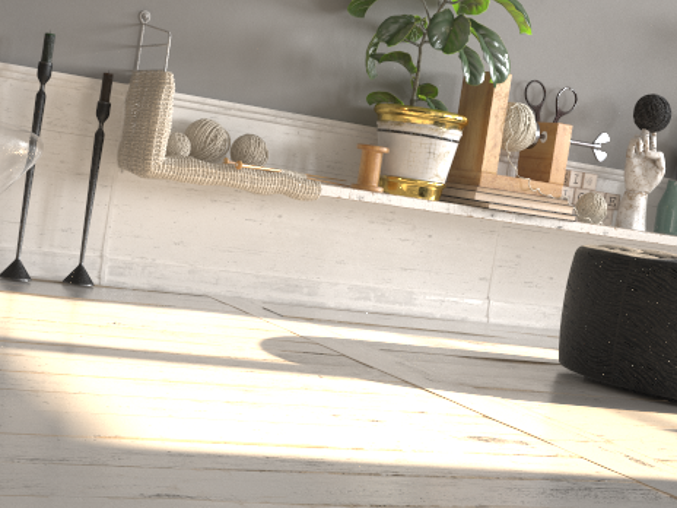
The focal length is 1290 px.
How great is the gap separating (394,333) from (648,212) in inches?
57.7

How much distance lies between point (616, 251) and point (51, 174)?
1.64m

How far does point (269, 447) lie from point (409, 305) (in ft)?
7.82

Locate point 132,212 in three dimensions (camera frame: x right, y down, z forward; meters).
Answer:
(-0.62, -0.13, 3.89)

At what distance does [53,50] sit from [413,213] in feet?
4.37

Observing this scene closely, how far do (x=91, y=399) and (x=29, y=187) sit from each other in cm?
161

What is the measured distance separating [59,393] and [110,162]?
70.4 inches

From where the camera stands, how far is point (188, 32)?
3.90 m

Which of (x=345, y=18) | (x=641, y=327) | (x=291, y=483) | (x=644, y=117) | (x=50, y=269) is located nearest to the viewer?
(x=291, y=483)

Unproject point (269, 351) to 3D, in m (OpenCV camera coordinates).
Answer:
(-0.16, 0.22, 2.98)

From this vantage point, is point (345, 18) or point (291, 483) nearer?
point (291, 483)

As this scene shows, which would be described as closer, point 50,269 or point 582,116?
point 50,269

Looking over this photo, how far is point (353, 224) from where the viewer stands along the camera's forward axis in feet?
13.8

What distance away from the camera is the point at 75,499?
1515 mm

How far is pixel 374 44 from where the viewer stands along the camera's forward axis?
4.01m

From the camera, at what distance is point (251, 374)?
2.61 m

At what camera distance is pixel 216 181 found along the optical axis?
3.66m

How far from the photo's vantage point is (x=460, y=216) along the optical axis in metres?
4.38

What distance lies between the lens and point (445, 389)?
9.13 ft

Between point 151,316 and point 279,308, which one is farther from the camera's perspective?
point 279,308

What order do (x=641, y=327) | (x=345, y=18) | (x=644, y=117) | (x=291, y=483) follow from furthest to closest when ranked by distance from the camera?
(x=644, y=117) > (x=345, y=18) > (x=641, y=327) > (x=291, y=483)

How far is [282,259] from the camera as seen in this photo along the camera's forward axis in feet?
13.5

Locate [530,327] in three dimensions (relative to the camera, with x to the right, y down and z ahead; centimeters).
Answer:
(67, 26, 450)
